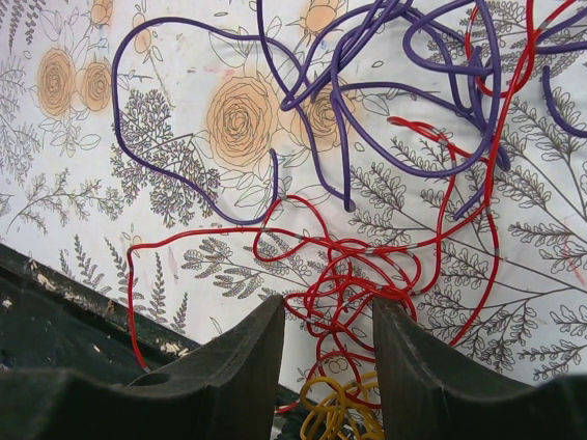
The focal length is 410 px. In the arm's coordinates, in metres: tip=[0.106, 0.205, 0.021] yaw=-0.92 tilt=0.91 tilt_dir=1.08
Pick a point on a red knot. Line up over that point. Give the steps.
Red knot: pixel (347, 275)
Where the gripper would land: (343, 300)
Gap right in the picture: about 0.002 m
Gap up in the picture: about 0.010 m
Picture right, in the arm's axes = (cos(yaw), sin(yaw)) = (cos(-0.92), sin(-0.92)) = (0.606, -0.796)
Picture up, in the arm's axes = (-sin(yaw), cos(yaw)) = (0.796, 0.606)
Move = gap right * picture right + gap up * picture up = 0.002 * (0.606, -0.796) + 0.010 * (0.796, 0.606) = (0.009, 0.004) m
New position = tip + move = (0.106, 0.205) + (0.009, 0.004) = (0.115, 0.209) m
Length of the move = sqrt(0.009^2 + 0.004^2) = 0.010 m
Already lined up (within 0.02 m)? 0.010 < 0.02, so yes
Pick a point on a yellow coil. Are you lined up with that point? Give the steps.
Yellow coil: pixel (337, 414)
Where the gripper would land: (343, 300)
Gap right in the picture: about -0.004 m
Gap up in the picture: about -0.048 m
Picture right, in the arm's axes = (cos(yaw), sin(yaw)) = (cos(-0.92), sin(-0.92)) = (0.606, -0.796)
Picture up, in the arm's axes = (-sin(yaw), cos(yaw)) = (0.796, 0.606)
Move = gap right * picture right + gap up * picture up = -0.004 * (0.606, -0.796) + (-0.048) * (0.796, 0.606) = (-0.041, -0.026) m
New position = tip + move = (0.106, 0.205) + (-0.041, -0.026) = (0.065, 0.179) m
Length of the move = sqrt((-0.041)^2 + (-0.026)^2) = 0.049 m
Lined up (within 0.02 m)? 0.049 >= 0.02, so no
